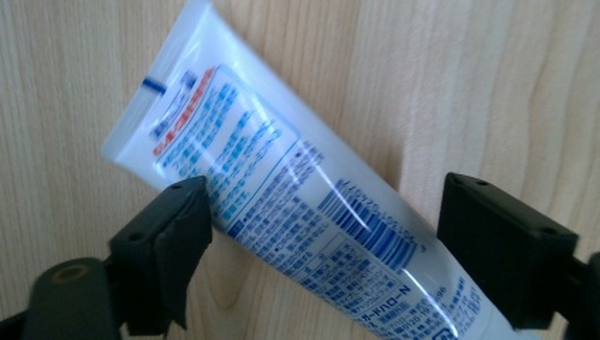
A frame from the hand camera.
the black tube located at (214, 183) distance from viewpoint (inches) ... not in view
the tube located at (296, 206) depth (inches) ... 3.8
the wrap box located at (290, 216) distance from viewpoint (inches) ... can't see any wrap box
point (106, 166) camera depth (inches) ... 4.4
